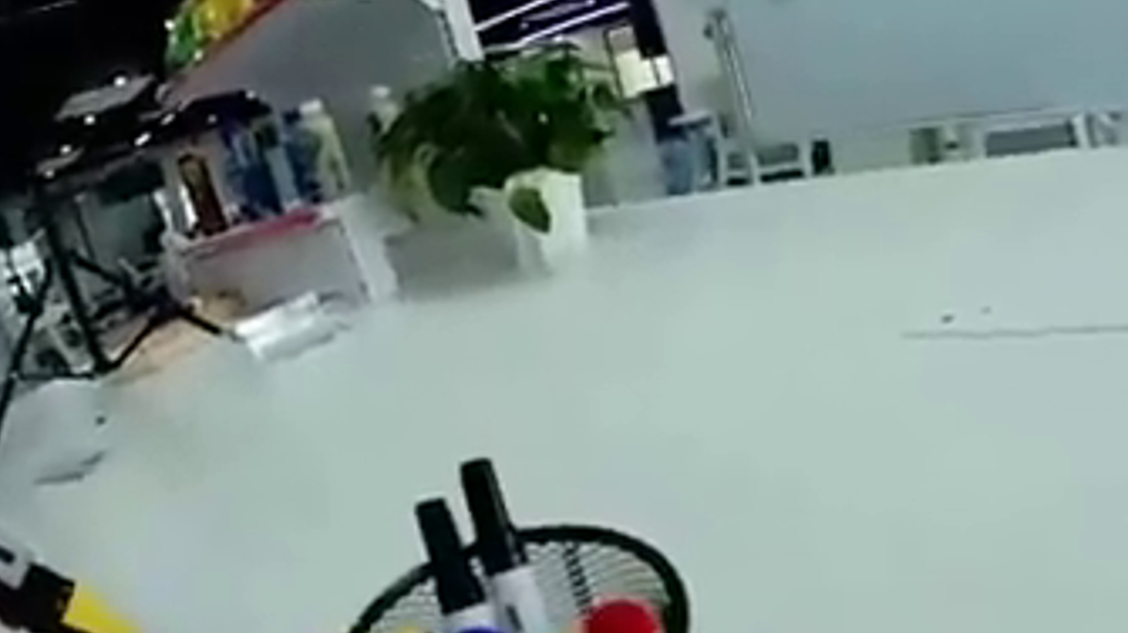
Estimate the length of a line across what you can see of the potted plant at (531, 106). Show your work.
Real span ≈ 28.2 cm
Endpoints: (466, 214), (568, 47)
Span in pixels = √((568 − 466)² + (214 − 47)²) = 196 px
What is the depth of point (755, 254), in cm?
73.7
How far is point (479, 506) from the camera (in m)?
0.192
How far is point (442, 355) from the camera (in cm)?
72.4
